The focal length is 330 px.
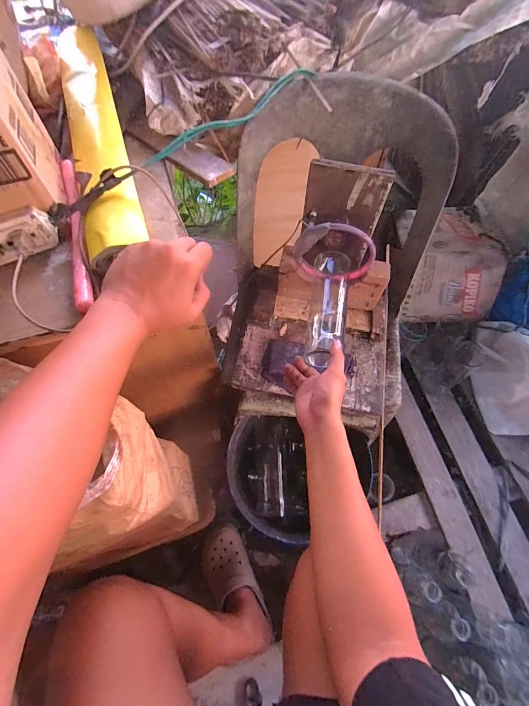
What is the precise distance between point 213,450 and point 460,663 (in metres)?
0.709

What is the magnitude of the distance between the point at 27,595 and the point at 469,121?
55.62 inches

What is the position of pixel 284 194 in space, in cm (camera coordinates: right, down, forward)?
(5.4, -43.3, 88.8)

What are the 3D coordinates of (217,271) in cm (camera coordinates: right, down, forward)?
(-19.2, -32.9, 131.8)

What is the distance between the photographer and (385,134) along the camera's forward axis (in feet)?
1.874

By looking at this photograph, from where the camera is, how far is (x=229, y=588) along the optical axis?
80.1 centimetres

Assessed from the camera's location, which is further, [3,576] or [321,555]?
[321,555]

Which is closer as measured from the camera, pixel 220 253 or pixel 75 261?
pixel 75 261

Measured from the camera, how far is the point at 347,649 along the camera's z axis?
0.340 meters

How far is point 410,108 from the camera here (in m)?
0.535

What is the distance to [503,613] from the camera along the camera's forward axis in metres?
0.730

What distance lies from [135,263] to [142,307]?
0.157ft

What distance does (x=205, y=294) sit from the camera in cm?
40.7

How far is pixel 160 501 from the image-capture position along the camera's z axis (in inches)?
17.69

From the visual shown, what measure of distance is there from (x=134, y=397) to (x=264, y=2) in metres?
0.759

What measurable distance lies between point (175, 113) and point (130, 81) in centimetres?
18.3

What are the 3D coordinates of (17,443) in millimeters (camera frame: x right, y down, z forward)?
(-149, 55, 195)

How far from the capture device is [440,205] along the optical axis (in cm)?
58.8

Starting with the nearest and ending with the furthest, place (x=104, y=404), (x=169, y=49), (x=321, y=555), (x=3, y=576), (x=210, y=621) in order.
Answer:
(x=3, y=576)
(x=104, y=404)
(x=321, y=555)
(x=169, y=49)
(x=210, y=621)

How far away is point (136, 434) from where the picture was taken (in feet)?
1.294

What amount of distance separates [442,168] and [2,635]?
0.741 meters

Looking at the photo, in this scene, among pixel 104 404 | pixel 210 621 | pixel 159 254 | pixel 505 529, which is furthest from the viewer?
pixel 505 529

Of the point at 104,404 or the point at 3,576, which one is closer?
the point at 3,576
